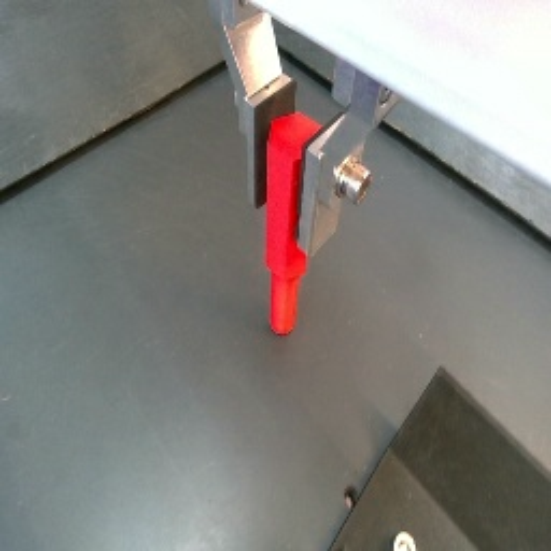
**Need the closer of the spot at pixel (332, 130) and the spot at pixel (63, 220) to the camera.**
The spot at pixel (332, 130)

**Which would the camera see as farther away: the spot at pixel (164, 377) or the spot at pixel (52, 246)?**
The spot at pixel (52, 246)

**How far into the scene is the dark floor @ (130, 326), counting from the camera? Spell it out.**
Twenty centimetres

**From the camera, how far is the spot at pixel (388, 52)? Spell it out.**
Seven centimetres

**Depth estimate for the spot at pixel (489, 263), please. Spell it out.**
Twenty-three centimetres

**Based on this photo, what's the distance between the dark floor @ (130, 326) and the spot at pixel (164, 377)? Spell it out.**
Four centimetres

